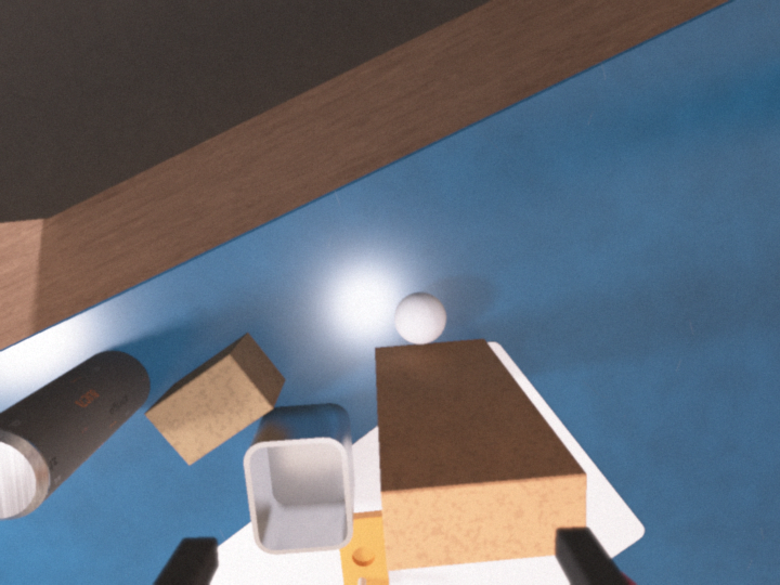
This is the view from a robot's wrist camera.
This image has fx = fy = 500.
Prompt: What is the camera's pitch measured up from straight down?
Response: 12 degrees.

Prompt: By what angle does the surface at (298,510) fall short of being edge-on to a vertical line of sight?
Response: 0 degrees.

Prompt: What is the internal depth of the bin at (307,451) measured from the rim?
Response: 5.3 centimetres.

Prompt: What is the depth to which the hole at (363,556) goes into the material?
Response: 0.6 centimetres.

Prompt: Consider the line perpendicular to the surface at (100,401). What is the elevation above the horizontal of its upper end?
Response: 0 degrees.

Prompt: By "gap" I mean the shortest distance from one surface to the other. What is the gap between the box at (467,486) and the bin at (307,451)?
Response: 3.0 centimetres.

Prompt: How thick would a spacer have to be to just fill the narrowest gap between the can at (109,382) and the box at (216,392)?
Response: 1.6 centimetres.

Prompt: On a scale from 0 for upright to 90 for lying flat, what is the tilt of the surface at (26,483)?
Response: 90 degrees.

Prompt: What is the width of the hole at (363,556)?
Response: 1.9 centimetres.

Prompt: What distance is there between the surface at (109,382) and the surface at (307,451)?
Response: 15.3 centimetres.

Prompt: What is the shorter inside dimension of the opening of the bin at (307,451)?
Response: 6.4 centimetres.

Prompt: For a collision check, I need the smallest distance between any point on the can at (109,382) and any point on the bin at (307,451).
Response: 8.8 centimetres.

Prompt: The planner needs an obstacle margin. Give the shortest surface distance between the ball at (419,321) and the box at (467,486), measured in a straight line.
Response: 0.6 centimetres.

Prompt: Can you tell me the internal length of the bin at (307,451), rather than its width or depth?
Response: 8.2 centimetres.

